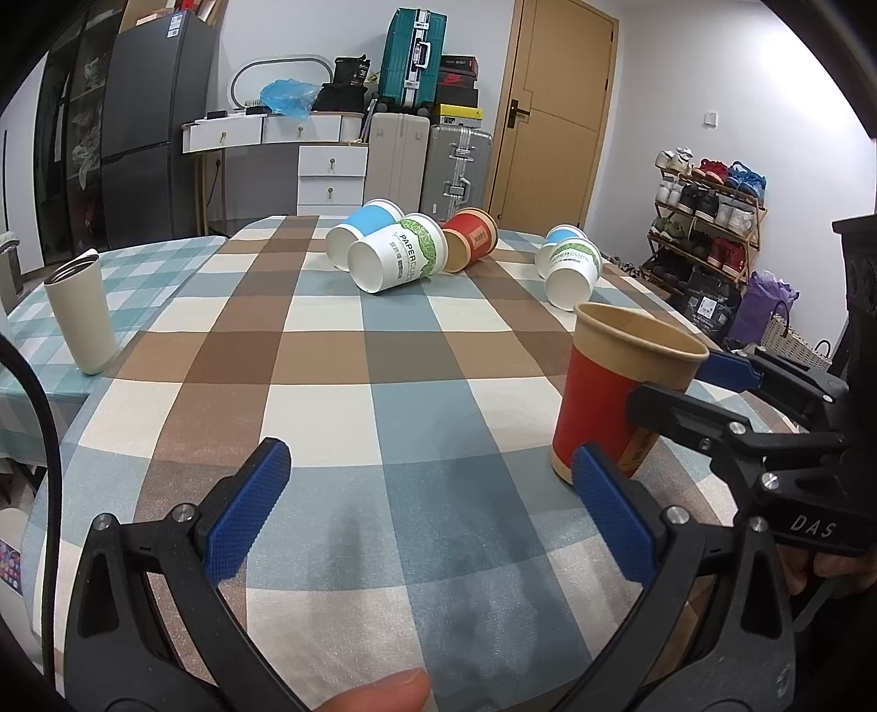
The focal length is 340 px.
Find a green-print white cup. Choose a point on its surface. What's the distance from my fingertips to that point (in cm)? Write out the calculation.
Where the fingertips would meet: pixel (430, 434), depth ≈ 13.1 cm
Green-print white cup: pixel (409, 251), depth ≈ 31.8 cm
Ahead = object depth - fingertip depth = 31.8 - 13.1 = 18.7 cm
Right of the fingertips ≈ -2.0 cm
Down from the fingertips ≈ -12.7 cm
Distance = √(ahead² + right² + down²) = √(18.7² + (-2.0)² + (-12.7)²) = 22.7 cm
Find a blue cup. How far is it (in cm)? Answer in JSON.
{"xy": [379, 213], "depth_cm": 37.0}
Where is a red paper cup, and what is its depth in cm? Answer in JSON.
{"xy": [470, 233], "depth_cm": 38.9}
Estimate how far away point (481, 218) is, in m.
0.41
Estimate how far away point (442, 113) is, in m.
1.57
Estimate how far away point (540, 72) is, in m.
1.87
